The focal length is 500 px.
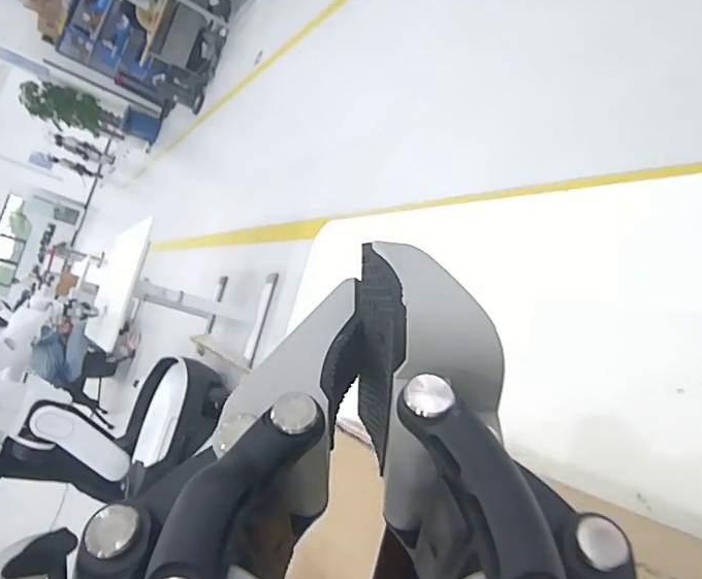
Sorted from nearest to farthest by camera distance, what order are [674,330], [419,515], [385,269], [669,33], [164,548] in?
[164,548] < [419,515] < [385,269] < [674,330] < [669,33]

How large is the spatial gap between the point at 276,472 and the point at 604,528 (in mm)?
49

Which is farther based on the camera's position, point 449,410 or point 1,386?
point 1,386

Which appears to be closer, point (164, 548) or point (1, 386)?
point (164, 548)

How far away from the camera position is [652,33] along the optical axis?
1085 millimetres

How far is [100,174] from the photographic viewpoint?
589.9cm

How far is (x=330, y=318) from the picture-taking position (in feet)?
0.370

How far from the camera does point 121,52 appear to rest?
500.2cm

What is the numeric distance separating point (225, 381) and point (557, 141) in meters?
1.767

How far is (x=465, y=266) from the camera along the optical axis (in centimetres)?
52.5

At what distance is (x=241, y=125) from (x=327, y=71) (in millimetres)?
1185

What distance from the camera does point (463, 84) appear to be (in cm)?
163.0

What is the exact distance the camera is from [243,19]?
4618 millimetres

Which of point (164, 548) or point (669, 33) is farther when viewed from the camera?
point (669, 33)

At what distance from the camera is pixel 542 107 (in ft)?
4.295

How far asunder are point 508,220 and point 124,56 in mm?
5663

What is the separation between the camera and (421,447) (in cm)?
8.3

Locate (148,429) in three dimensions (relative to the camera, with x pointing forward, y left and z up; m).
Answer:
(2.260, 0.930, -0.636)

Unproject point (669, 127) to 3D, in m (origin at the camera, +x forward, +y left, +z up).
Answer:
(0.997, -0.668, 0.342)

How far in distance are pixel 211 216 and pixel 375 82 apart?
180.5 centimetres

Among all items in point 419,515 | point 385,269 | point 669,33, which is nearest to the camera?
point 419,515

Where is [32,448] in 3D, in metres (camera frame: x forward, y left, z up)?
(2.365, 1.526, -0.758)

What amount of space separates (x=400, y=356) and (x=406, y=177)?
171.0 centimetres
